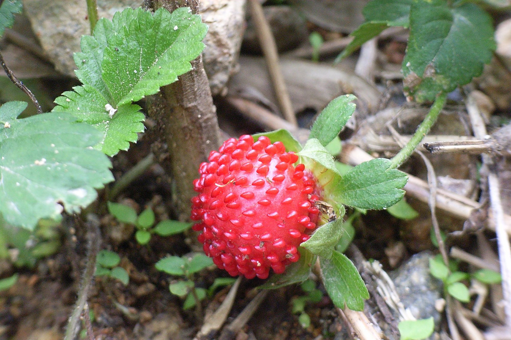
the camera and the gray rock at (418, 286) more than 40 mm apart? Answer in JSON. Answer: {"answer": true}
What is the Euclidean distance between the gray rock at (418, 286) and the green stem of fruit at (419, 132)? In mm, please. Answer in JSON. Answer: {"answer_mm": 15}
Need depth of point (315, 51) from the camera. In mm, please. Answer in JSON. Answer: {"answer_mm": 83}
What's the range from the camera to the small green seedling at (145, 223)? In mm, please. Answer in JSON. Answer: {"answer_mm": 62}
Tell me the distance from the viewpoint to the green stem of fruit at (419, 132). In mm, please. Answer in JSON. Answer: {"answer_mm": 57}
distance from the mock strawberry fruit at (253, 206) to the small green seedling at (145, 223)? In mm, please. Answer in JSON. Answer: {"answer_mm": 18}
